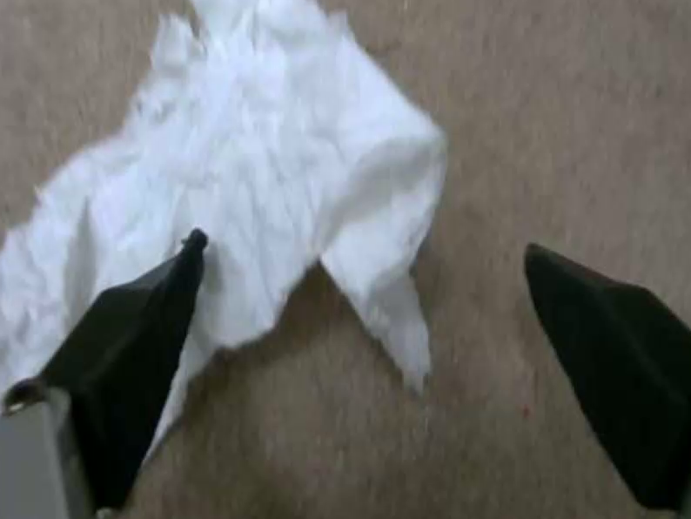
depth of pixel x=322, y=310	149 mm
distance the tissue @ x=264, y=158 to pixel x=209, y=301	38 mm
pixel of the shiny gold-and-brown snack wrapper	shiny gold-and-brown snack wrapper not visible
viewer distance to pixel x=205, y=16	157 mm
